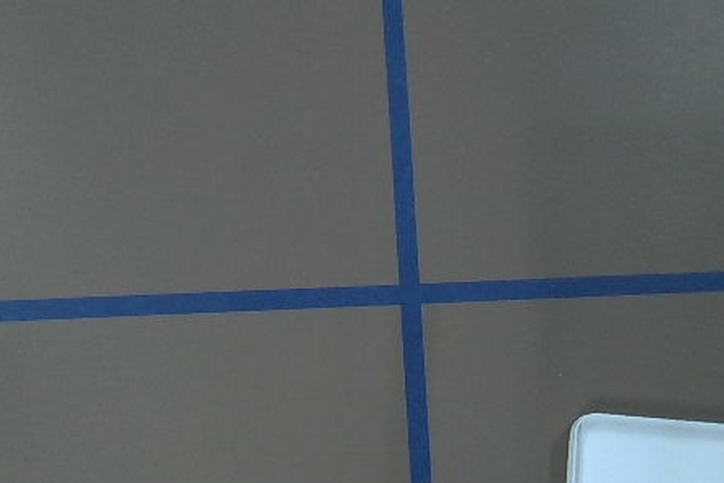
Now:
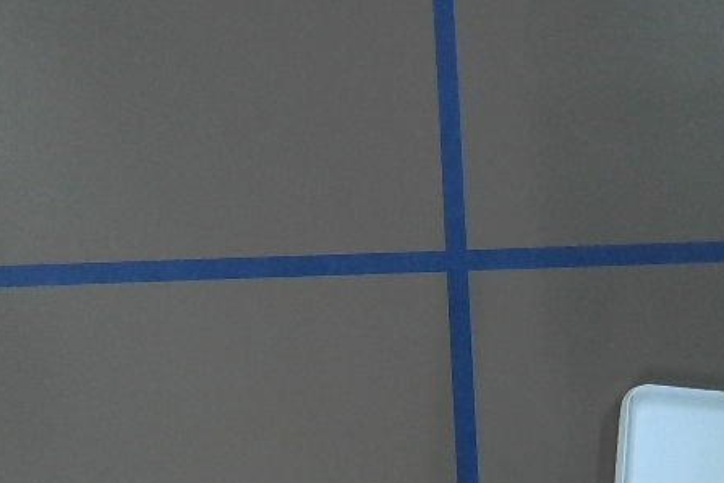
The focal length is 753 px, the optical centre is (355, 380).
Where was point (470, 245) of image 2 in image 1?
[423, 279]
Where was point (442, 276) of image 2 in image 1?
[397, 309]
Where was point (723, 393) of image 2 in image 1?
[668, 420]
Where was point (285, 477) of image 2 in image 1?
out of view
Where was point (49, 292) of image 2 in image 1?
[9, 328]
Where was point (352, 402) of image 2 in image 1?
[309, 433]
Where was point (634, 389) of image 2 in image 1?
[582, 417]
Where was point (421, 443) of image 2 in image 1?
[377, 472]
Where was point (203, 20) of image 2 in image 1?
[161, 61]
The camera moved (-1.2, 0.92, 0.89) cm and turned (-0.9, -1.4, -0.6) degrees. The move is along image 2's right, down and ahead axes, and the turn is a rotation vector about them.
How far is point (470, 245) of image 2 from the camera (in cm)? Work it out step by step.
Match in image 1: (423, 279)
Lens distortion: small
Without the rotation = (423, 279) rotated by (0.9, 1.4, 0.6) degrees = (443, 267)
Parallax in x = 443 - 470 = -27 px
Pixels from centre = 443 - 355 = 88 px
Depth = (focal length * move right - pixels from centre * move ahead) / parallax = (753 * (-1.2) - 88 * 0.89) / (-27) = (-903.6 - 78.32) / (-27) = -981.92 / (-27) = 36.4 cm
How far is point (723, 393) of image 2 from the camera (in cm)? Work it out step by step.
Match in image 1: (668, 420)
Lens distortion: small
Without the rotation = (668, 420) rotated by (0.9, 1.4, 0.6) degrees = (689, 412)
Parallax in x = 689 - 723 = -34 px
Pixels from centre = 689 - 355 = 334 px
Depth = (focal length * move right - pixels from centre * move ahead) / parallax = (753 * (-1.2) - 334 * 0.89) / (-34) = (-903.6 - 297.26) / (-34) = -1200.86 / (-34) = 35.3 cm
